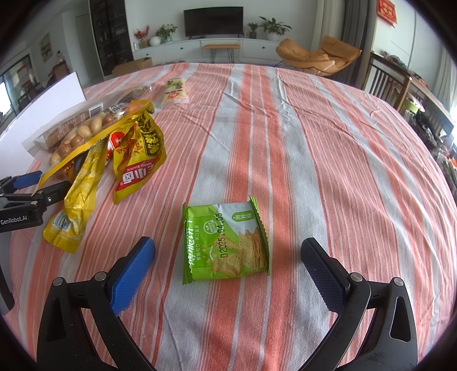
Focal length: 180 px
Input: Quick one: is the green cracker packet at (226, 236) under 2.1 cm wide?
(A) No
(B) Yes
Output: (A) No
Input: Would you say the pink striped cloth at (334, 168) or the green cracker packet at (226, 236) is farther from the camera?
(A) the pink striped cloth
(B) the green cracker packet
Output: (A) the pink striped cloth
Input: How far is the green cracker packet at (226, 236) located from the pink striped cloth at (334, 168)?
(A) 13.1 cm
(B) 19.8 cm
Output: (A) 13.1 cm
